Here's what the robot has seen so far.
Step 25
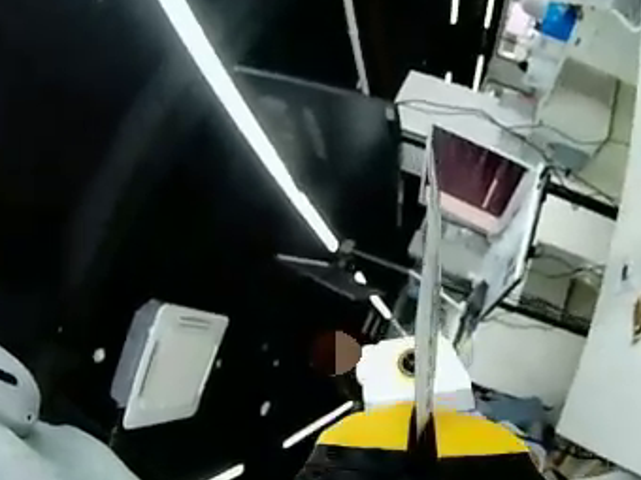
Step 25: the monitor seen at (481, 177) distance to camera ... 0.81 meters
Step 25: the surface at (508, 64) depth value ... 4.84 meters
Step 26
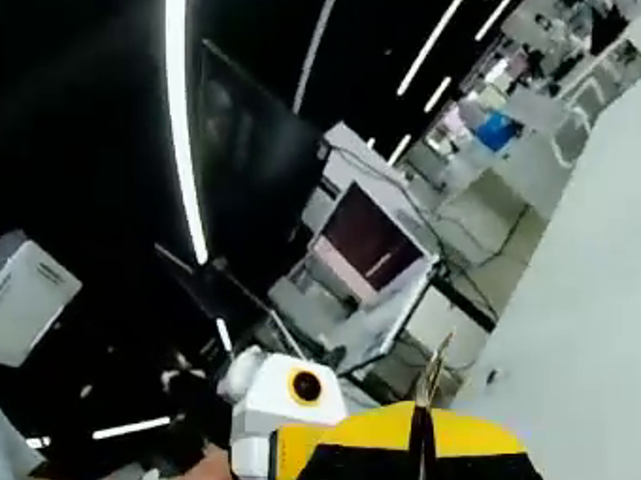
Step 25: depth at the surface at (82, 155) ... 1.93 meters
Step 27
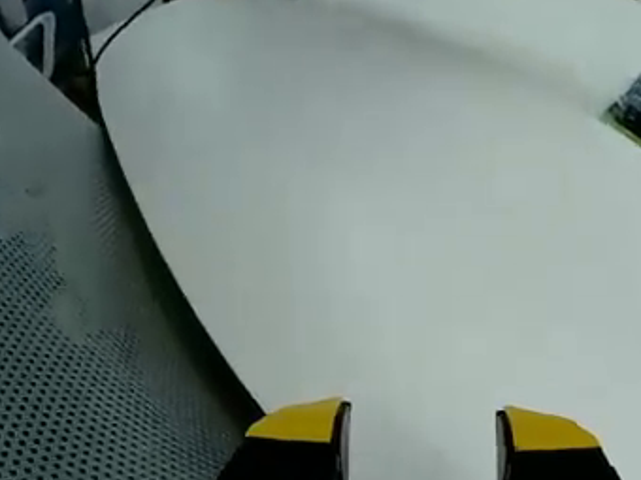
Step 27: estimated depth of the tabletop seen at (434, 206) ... 0.20 meters
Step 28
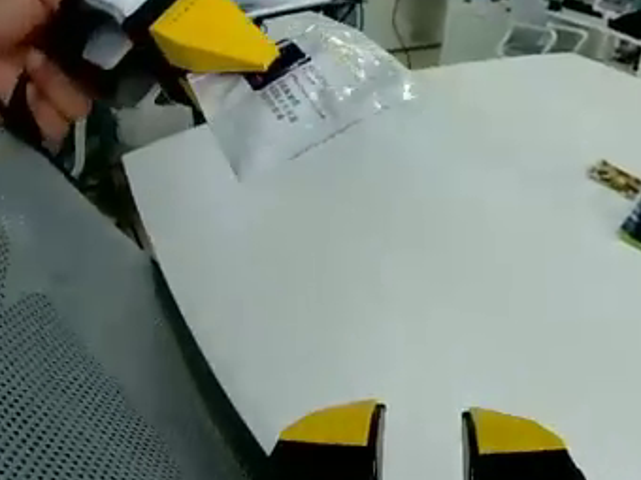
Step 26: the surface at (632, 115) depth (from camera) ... 0.65 meters
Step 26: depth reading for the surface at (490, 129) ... 2.74 meters
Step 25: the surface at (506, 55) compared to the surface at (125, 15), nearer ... The surface at (125, 15)
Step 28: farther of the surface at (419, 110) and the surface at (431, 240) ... The surface at (419, 110)
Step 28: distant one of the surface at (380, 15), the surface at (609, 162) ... The surface at (380, 15)
